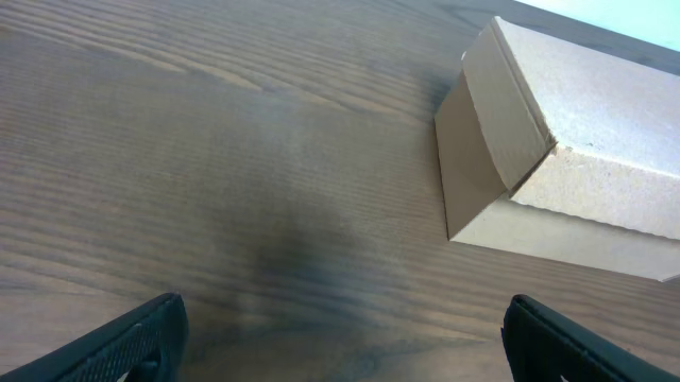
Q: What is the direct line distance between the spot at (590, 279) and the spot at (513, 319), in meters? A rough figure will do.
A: About 0.23 m
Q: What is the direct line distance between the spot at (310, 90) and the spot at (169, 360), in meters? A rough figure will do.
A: About 0.26 m
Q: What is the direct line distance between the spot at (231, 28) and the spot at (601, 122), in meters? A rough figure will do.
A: About 0.31 m
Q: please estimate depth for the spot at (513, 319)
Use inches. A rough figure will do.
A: About 4 in
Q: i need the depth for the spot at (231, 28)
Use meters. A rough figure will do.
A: About 0.33 m
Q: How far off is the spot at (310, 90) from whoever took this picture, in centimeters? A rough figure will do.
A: About 31 cm
